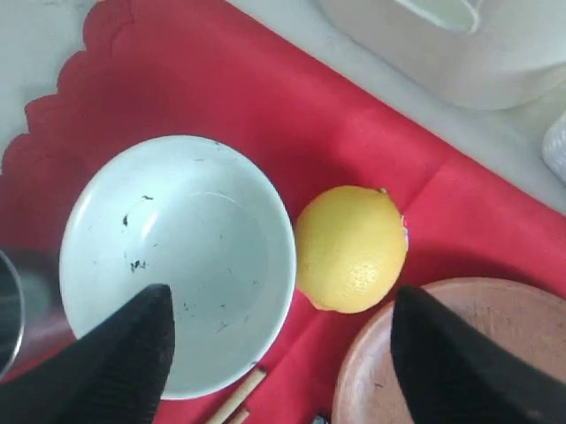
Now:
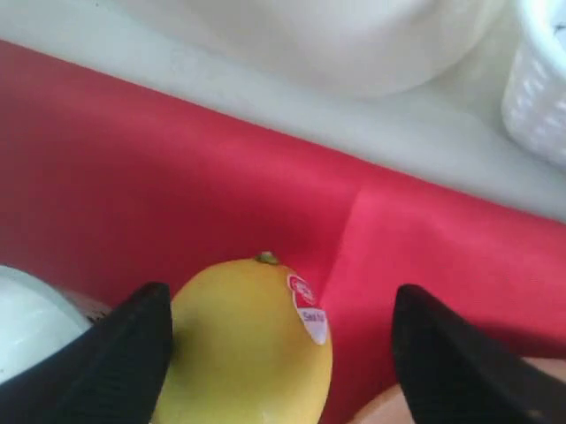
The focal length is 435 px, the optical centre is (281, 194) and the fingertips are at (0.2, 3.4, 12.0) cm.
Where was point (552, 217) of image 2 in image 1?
[563, 214]
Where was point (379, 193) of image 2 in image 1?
[458, 169]
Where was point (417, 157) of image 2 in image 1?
[484, 155]
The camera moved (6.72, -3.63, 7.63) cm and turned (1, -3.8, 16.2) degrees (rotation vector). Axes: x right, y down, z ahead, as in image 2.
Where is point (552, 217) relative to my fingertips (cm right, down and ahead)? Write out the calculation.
Same point in image 1: (563, 214)
Lens distortion: small
Without the rotation = (563, 214) rotated by (-1, 3.8, -16.2) degrees = (600, 135)
Shift in y = 135 − 217 = -82 px
Pixels from centre = 135 − 194 = -59 px
Depth = (focal length × move down − pixels from centre × move ahead) / shift = (435 × (-3.63) − (-59) × 7.63) / (-82) = (-1579.05 − (-450.17)) / (-82) = -1128.88 / (-82) = 13.8 cm
Right of the camera = (x − centre x) × depth / focal length = (552 − 281) × 13.8 / 435 = 8.6 cm
Down from the camera = (y − centre y) × depth / focal length = (217 − 194) × 13.8 / 435 = 0.7 cm
Offset = (right, down, depth) − fingertips = (8.6, 0.7, 13.8) − (0.2, 3.4, 12.0) = (8.4, -2.7, 1.8) cm
Is that point where the fingertips would close? no
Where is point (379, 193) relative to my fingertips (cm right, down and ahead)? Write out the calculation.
Same point in image 1: (458, 169)
Lens distortion: small
Without the rotation = (458, 169) rotated by (-1, 3.8, -16.2) degrees = (478, 122)
Shift in x = 478 − 379 = 99 px
Pixels from centre = 478 − 281 = 197 px
Depth = (focal length × move right − pixels from centre × move ahead) / shift = (435 × 6.72 − 197 × 7.63) / 99 = (2923.2 − 1503.11) / 99 = 1420.09 / 99 = 14.3 cm
Right of the camera = (x − centre x) × depth / focal length = (379 − 281) × 14.3 / 435 = 3.2 cm
Down from the camera = (y − centre y) × depth / focal length = (193 − 194) × 14.3 / 435 = 0.0 cm
Offset = (right, down, depth) − fingertips = (3.2, 0.0, 14.3) − (0.2, 3.4, 12.0) = (3.0, -3.4, 2.3) cm
Is that point where the fingertips would close? no
